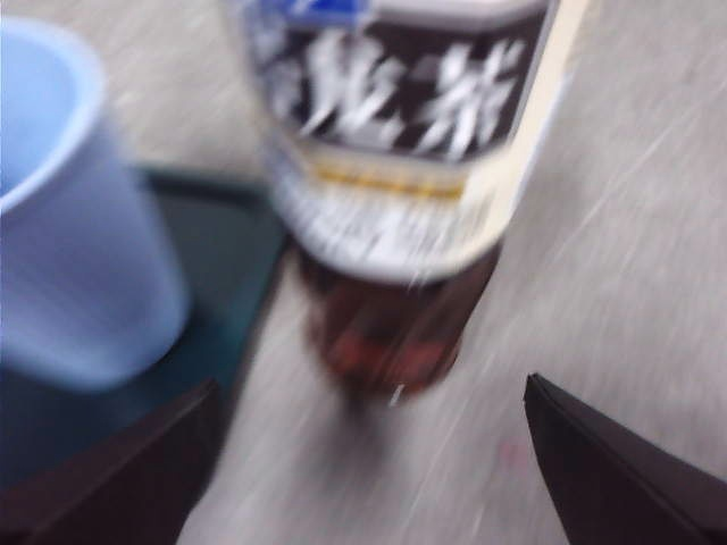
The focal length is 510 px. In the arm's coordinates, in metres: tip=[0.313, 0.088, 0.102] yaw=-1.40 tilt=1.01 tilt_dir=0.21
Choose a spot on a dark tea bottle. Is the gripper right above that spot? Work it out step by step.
Dark tea bottle: at (398, 193)
Spot straight below the gripper: (388, 478)
Gap right in the picture ≈ 0.007 m
Gap up in the picture ≈ 0.015 m
Picture right, in the arm's axes = (cos(yaw), sin(yaw)) = (cos(-1.40), sin(-1.40)) = (0.170, -0.985)
Picture up, in the arm's axes = (-sin(yaw), cos(yaw)) = (0.985, 0.170)
Move = gap right * picture right + gap up * picture up = 0.007 * (0.170, -0.985) + 0.015 * (0.985, 0.170) = (0.016, -0.004) m
Target = tip + move = (0.313, 0.088) + (0.016, -0.004) = (0.329, 0.084) m
Distance to move = sqrt(0.016^2 + (-0.004)^2) = 0.016 m
Lined up (within 0.02 m)? 0.016 < 0.02, so yes
